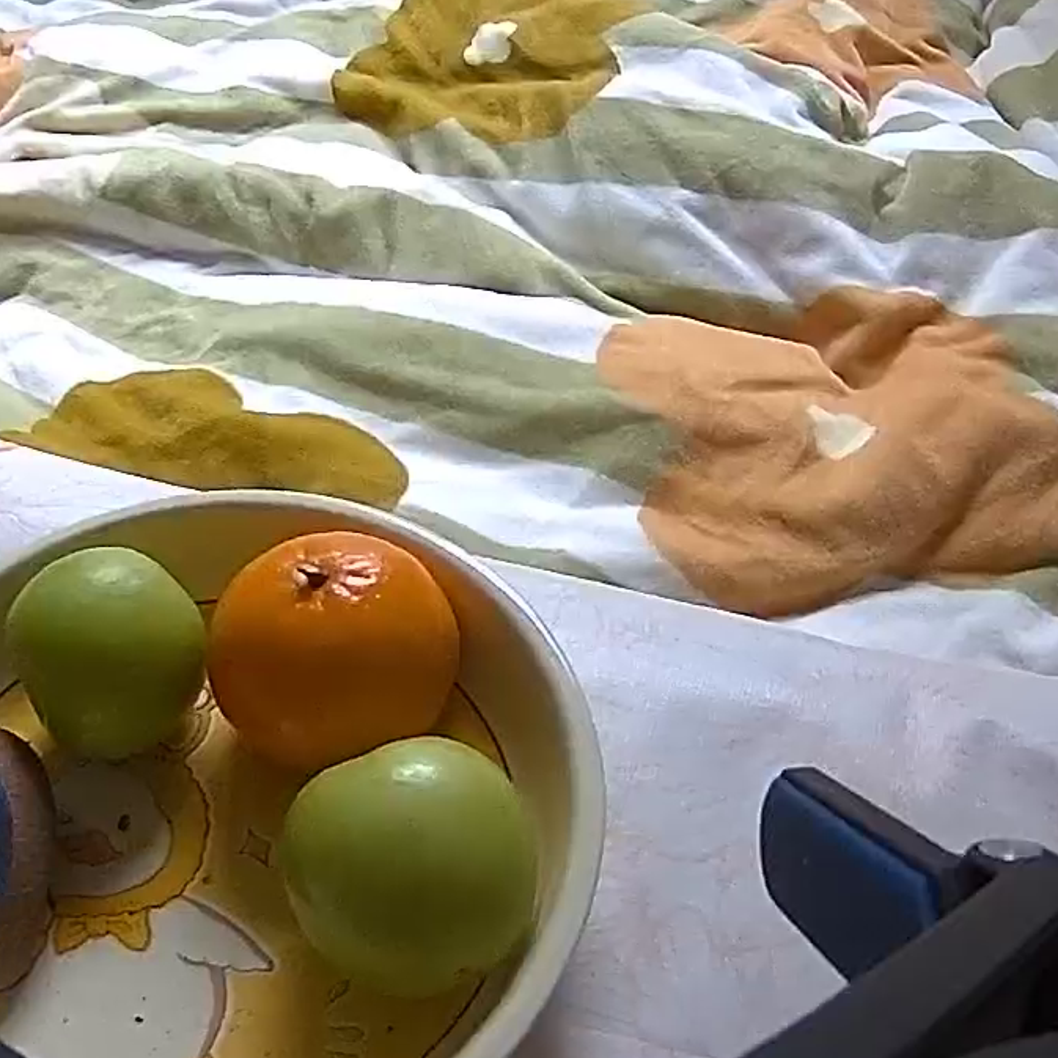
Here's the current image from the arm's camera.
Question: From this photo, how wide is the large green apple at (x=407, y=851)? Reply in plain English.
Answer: Maybe 5.4 centimetres.

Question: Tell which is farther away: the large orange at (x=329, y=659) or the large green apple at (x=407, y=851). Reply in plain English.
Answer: The farther one is the large orange.

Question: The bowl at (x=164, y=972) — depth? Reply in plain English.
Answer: I'd say 26.2 centimetres.

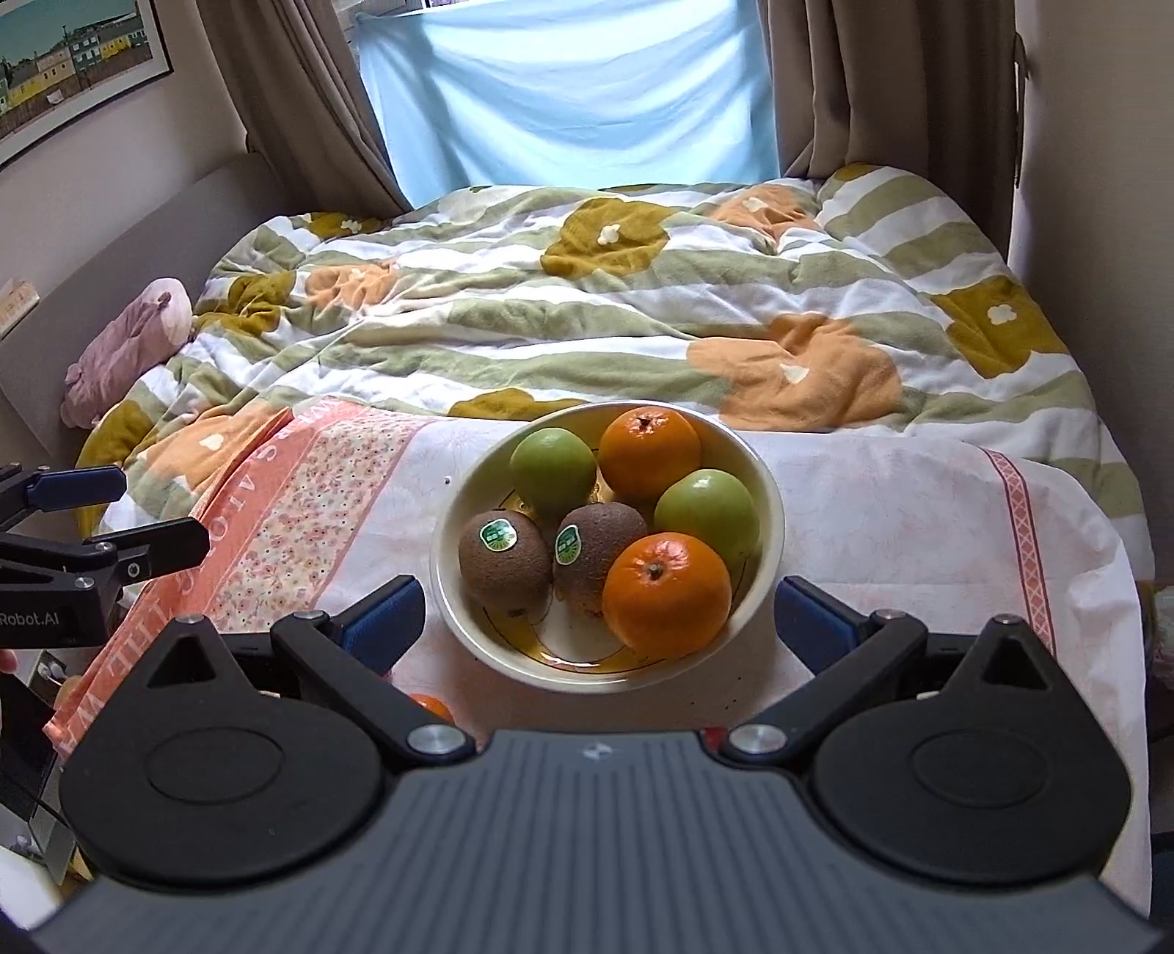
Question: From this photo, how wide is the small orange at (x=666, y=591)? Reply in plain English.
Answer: Maybe 5.8 centimetres.

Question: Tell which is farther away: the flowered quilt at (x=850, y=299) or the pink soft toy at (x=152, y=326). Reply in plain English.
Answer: The farther one is the pink soft toy.

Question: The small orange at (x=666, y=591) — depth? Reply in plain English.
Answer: I'd say 22.6 centimetres.

